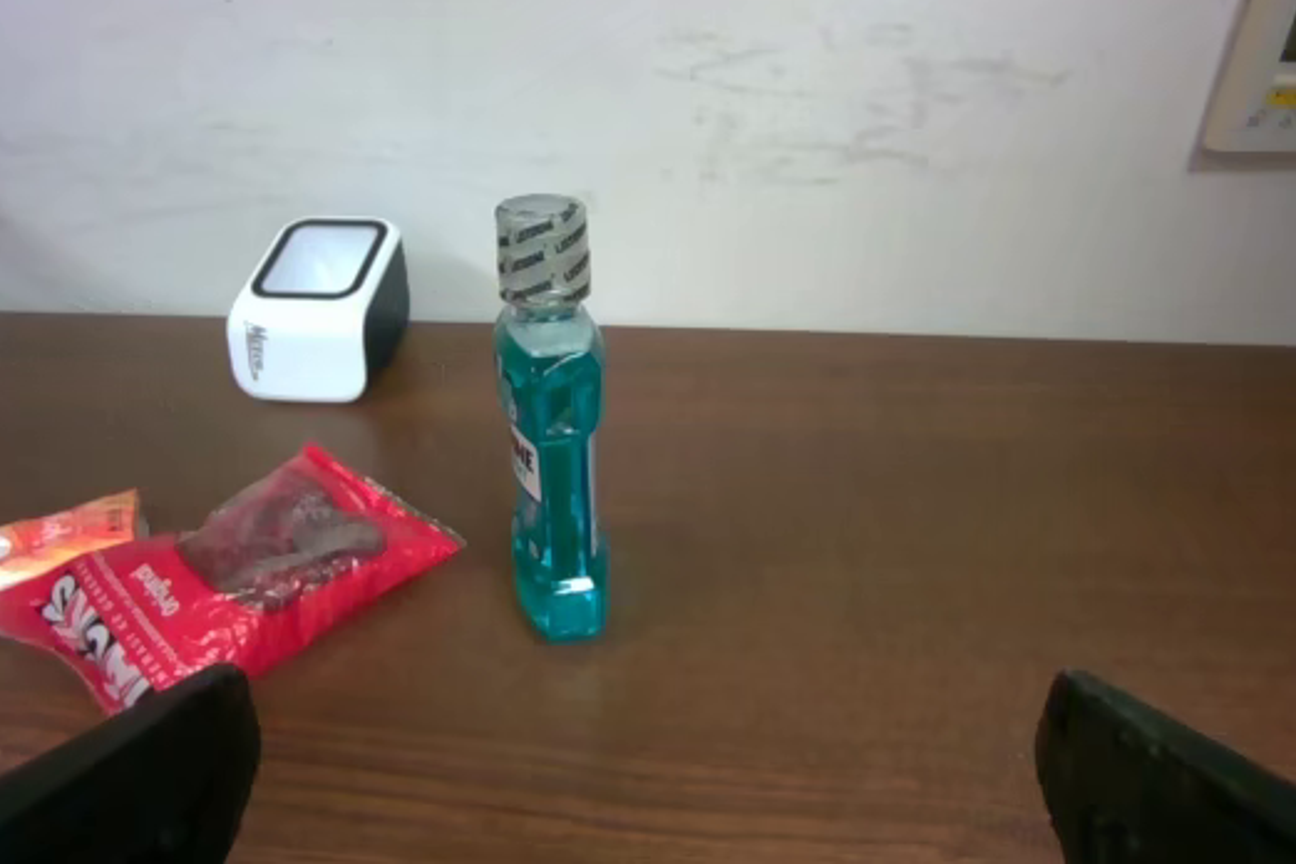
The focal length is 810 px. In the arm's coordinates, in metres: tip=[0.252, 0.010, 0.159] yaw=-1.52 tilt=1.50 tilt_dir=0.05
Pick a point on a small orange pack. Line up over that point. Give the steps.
Small orange pack: pixel (8, 554)
Spot straight below the gripper: below the picture
Error right in the picture ≈ -0.275 m
Error up in the picture ≈ 0.202 m
Picture right, in the arm's axes = (cos(yaw), sin(yaw)) = (cos(-1.52), sin(-1.52)) = (0.051, -0.999)
Picture up, in the arm's axes = (-sin(yaw), cos(yaw)) = (0.999, 0.051)
Move = error right · picture right + error up · picture up = -0.275 · (0.051, -0.999) + 0.202 · (0.999, 0.051) = (0.188, 0.285) m
Goal = tip + move = (0.252, 0.010) + (0.188, 0.285) = (0.440, 0.295) m
Distance to move = √(0.188² + 0.285²) = 0.341 m
Lined up to begin with (within 0.02 m)? 0.341 ≥ 0.02, so no
